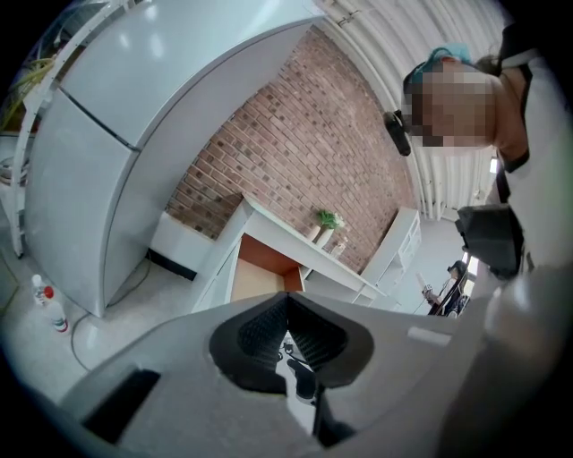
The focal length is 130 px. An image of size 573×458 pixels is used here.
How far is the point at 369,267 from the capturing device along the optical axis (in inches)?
66.56

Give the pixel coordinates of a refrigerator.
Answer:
[117, 153]

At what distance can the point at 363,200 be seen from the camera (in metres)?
1.390

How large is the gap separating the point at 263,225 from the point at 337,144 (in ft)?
3.616

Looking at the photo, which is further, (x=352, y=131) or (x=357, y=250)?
(x=357, y=250)

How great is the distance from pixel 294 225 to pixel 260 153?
2.017ft

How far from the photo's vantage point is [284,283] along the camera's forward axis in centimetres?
57.0

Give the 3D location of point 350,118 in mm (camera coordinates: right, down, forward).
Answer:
(590, -1041, 1021)

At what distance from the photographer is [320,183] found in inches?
43.50

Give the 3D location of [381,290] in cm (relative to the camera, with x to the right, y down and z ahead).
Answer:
(163.0, 110.9, 197.1)

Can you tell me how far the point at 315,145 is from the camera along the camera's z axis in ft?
3.219

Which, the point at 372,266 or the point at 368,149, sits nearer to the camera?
the point at 368,149

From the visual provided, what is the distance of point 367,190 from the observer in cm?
137.1

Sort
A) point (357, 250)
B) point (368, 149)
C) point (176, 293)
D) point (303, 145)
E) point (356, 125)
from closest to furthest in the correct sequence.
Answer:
1. point (176, 293)
2. point (303, 145)
3. point (356, 125)
4. point (368, 149)
5. point (357, 250)

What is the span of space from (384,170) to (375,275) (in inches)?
53.97

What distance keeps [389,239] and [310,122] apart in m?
1.774

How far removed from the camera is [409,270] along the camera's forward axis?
2.027 meters

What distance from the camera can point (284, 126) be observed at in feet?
2.769
